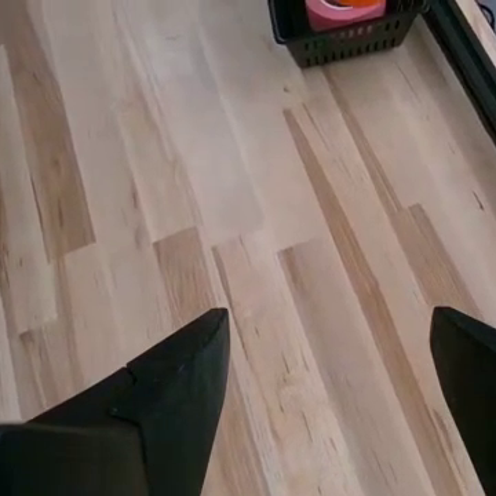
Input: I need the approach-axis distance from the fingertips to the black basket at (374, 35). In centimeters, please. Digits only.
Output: 28
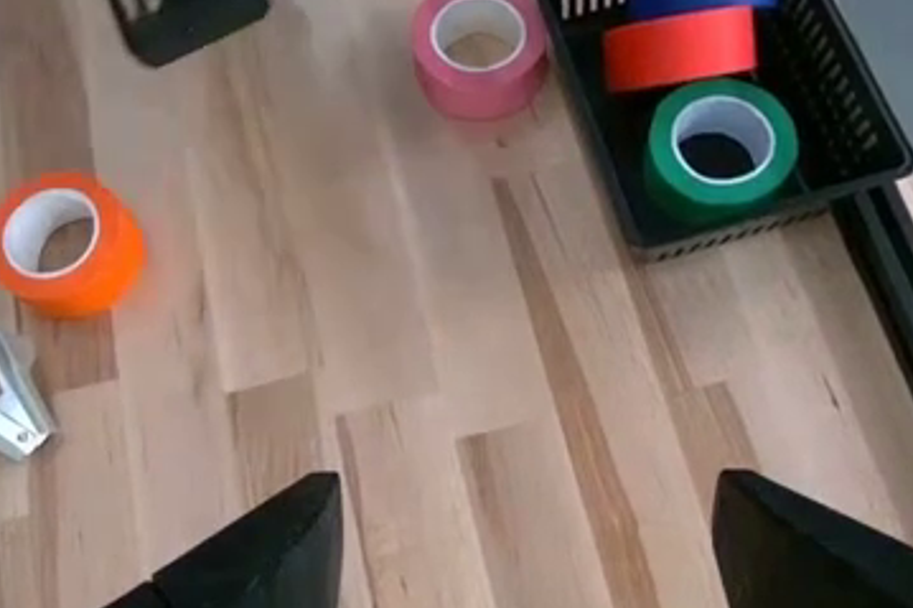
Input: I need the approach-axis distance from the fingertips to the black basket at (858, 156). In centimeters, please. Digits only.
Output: 24
